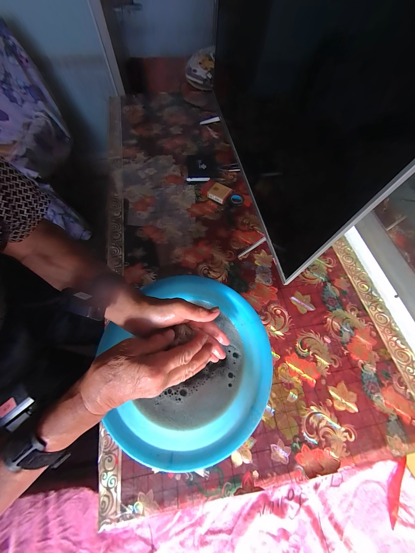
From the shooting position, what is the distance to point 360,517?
1.264 ft

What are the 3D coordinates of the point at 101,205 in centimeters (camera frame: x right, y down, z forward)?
(-104.1, -69.6, 185.1)

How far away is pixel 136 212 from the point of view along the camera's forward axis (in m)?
0.595

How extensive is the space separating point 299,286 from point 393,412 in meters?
0.311

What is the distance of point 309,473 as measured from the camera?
1.136ft

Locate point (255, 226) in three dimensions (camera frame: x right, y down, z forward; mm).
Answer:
(148, -153, 583)

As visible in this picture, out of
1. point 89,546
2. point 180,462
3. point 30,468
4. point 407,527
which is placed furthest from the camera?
point 407,527

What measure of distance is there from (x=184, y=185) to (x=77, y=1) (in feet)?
3.888

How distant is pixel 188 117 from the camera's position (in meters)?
0.803

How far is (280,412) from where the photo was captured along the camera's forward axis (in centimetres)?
38.7

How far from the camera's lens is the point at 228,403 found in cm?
36.2

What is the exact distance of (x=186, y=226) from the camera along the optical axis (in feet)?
1.890

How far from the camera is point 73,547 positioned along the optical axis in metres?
0.346

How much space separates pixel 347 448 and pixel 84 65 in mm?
1973

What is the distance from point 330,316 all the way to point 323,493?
0.368 m

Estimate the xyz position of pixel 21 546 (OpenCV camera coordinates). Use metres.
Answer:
(-0.343, 0.498, 0.349)

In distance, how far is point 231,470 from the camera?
346 mm

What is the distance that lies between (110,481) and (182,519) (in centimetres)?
15.5

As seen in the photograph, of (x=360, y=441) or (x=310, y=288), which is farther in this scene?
(x=310, y=288)

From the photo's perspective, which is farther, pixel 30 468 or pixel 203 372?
pixel 203 372

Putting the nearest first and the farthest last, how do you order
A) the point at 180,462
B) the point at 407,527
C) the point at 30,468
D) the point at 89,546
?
the point at 30,468, the point at 180,462, the point at 89,546, the point at 407,527

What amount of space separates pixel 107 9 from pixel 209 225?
6.286 feet

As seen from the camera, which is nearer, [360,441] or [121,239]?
[360,441]
